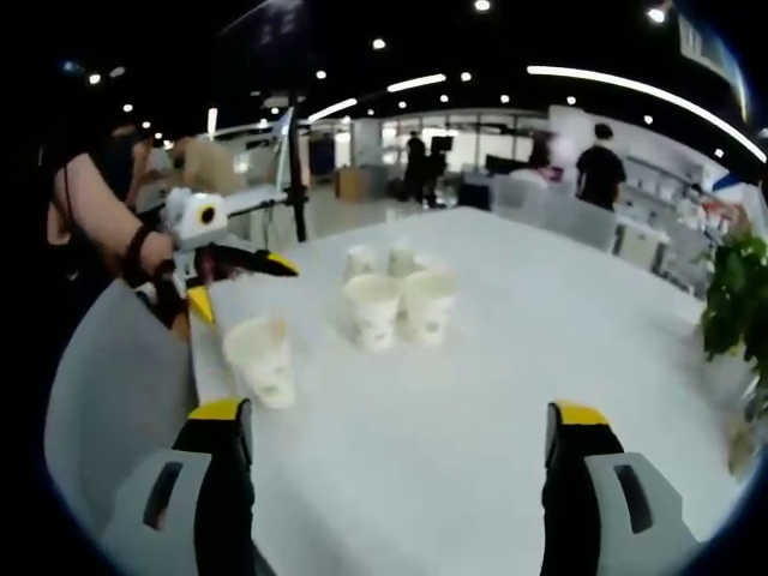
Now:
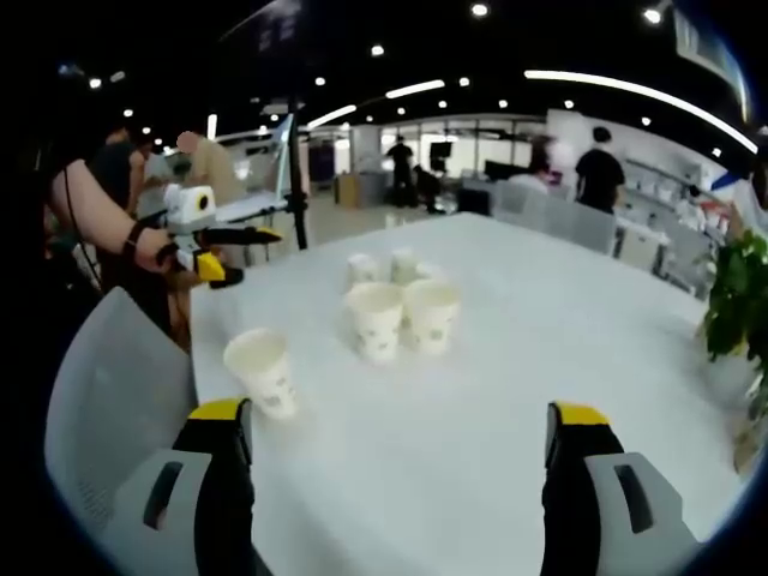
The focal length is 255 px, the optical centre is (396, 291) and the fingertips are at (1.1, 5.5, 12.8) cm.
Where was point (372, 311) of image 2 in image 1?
[369, 303]
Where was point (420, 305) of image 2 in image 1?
[417, 297]
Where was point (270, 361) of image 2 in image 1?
[268, 351]
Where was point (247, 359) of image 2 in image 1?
[246, 348]
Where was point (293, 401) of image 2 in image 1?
[290, 390]
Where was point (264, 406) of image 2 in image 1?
[262, 395]
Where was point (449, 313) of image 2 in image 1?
[446, 306]
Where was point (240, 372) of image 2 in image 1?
[239, 361]
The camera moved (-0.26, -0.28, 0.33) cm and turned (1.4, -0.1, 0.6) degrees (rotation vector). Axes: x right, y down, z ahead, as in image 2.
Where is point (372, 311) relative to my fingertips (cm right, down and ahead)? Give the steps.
Same point in image 1: (369, 303)
Lens distortion: small
Without the rotation = (369, 303) rotated by (-1.4, 0.1, -0.6) degrees = (370, 310)
Disparity in x = 370 - 372 = -2 px, too small to triangulate
Depth ≈ 30.4 cm
Right of the camera = (x - centre x) * depth / focal length = (372 - 396) * 30.4 / 255 = -2.9 cm
Down from the camera = (y - centre y) * depth / focal length = (311 - 291) * 30.4 / 255 = 2.4 cm
Offset = (right, down, depth) - fingertips = (-2.9, 2.4, 30.4) - (1.1, 5.5, 12.8) = (-4.0, -3.1, 17.6) cm
Between the fingers? no
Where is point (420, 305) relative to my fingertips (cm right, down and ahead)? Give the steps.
Same point in image 1: (417, 297)
Lens distortion: small
Without the rotation = (417, 297) rotated by (-1.4, 0.1, -0.6) degrees = (418, 303)
Disparity in x = 418 - 420 = -2 px, too small to triangulate
Depth ≈ 31.4 cm
Right of the camera = (x - centre x) * depth / focal length = (420 - 396) * 31.4 / 255 = 3.0 cm
Down from the camera = (y - centre y) * depth / focal length = (305 - 291) * 31.4 / 255 = 1.7 cm
Offset = (right, down, depth) - fingertips = (3.0, 1.7, 31.4) - (1.1, 5.5, 12.8) = (1.9, -3.8, 18.6) cm
Between the fingers? no
